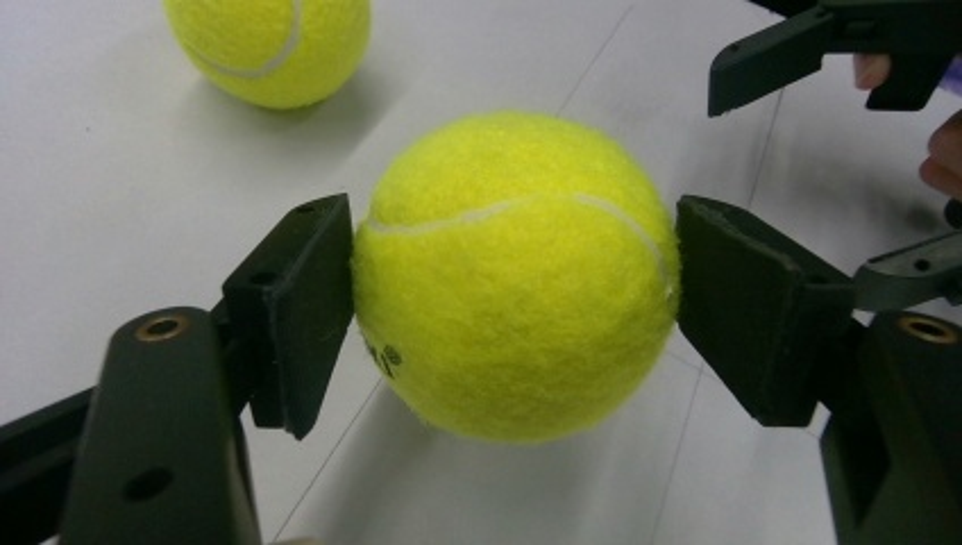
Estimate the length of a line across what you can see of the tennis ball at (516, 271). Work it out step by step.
Physical size ≈ 5.3 cm
Opposite edges: (516, 112), (516, 441)
Size in the image = 441 − 112 = 329 px
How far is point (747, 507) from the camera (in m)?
0.153
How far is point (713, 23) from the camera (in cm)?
28.4
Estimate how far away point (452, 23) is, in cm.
23.9
